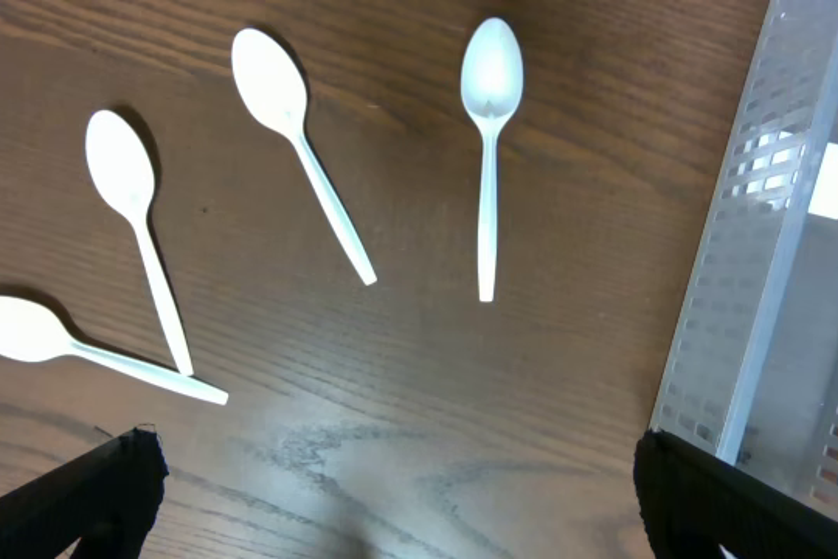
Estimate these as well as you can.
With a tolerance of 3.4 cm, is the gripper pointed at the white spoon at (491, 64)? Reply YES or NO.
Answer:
NO
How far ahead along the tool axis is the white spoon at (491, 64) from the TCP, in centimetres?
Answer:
25.6 cm
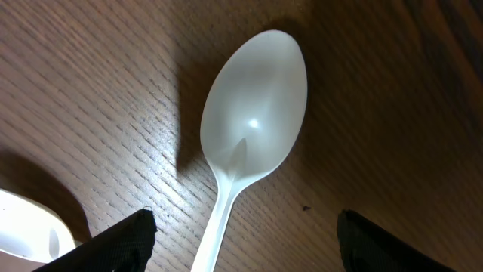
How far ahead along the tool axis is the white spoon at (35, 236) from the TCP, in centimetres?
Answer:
1.3 cm
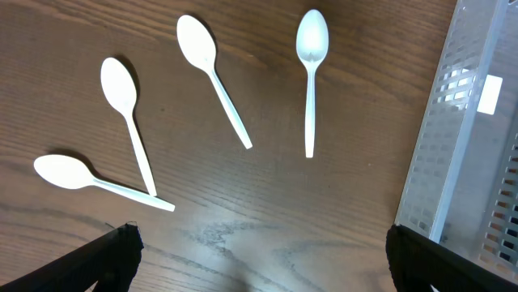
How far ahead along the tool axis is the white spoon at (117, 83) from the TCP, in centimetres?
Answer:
23.6 cm
